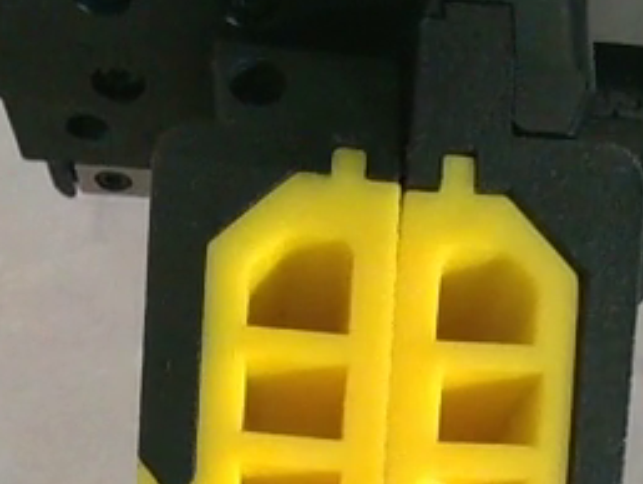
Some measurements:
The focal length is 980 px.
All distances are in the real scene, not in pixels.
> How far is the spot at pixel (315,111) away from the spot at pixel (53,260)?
~49.1 cm
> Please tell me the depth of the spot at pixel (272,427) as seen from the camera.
~10.7 cm
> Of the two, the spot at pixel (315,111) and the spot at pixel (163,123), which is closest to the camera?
the spot at pixel (315,111)
